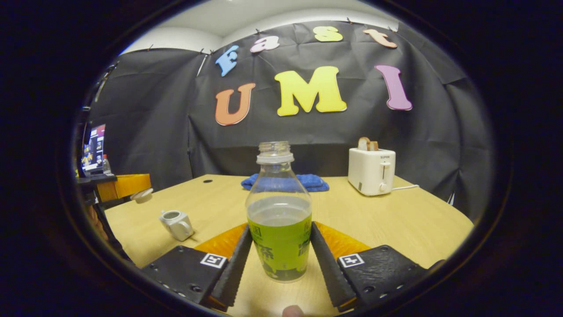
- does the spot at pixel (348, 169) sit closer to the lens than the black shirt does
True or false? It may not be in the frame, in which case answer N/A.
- N/A
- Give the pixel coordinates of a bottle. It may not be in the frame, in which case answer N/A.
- (278, 211)
